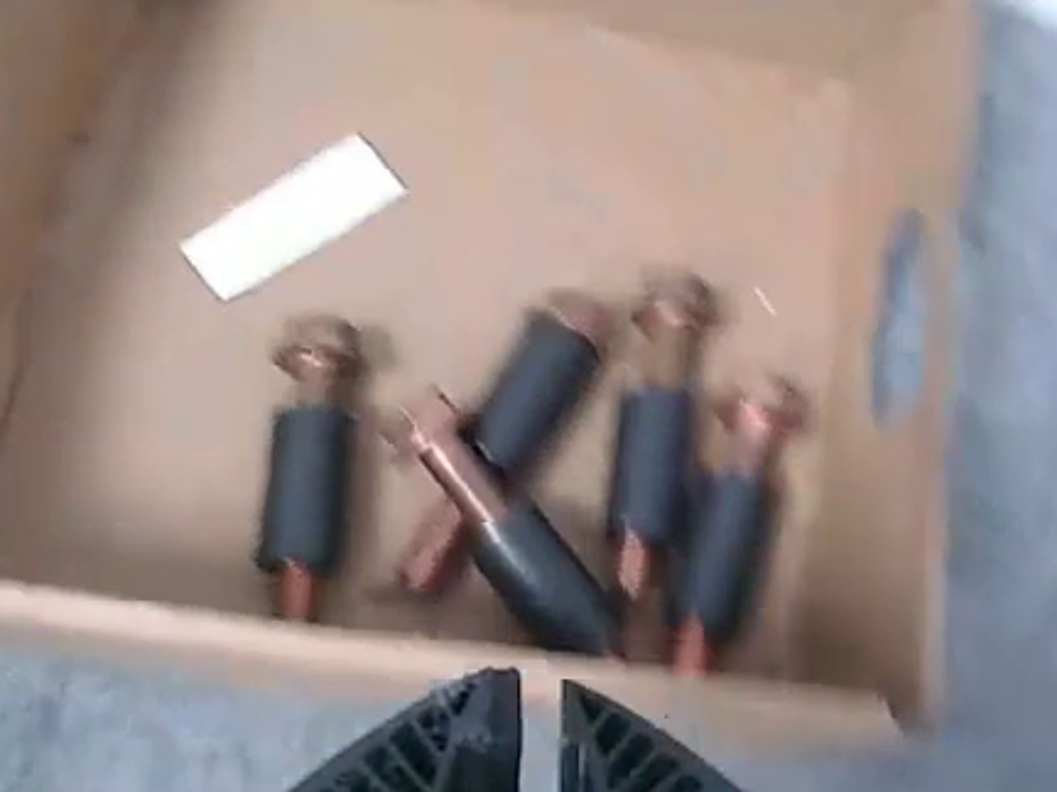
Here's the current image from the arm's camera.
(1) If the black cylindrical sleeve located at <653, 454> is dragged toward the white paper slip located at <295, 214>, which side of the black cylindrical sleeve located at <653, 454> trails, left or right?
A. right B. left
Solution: A
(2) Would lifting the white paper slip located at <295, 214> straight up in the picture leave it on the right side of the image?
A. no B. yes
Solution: A
